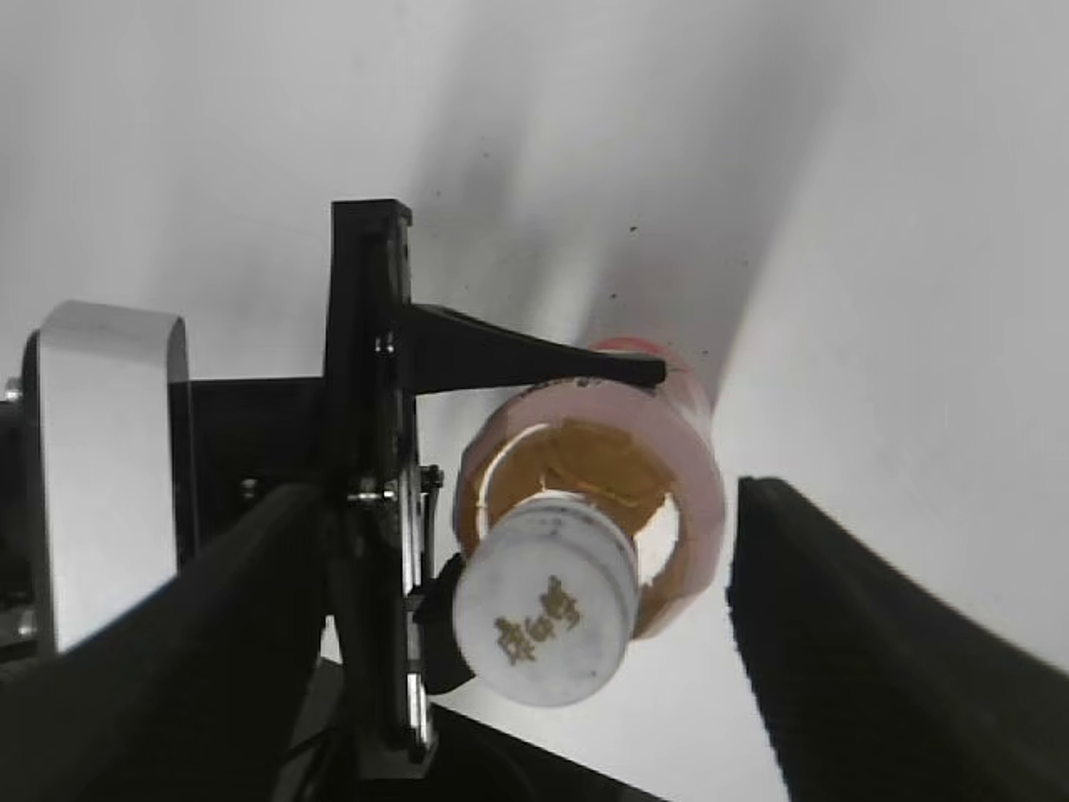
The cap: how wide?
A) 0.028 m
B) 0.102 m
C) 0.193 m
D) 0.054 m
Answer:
A)
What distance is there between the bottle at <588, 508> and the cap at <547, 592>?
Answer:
0.019 m
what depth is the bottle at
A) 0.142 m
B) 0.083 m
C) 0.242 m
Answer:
A)
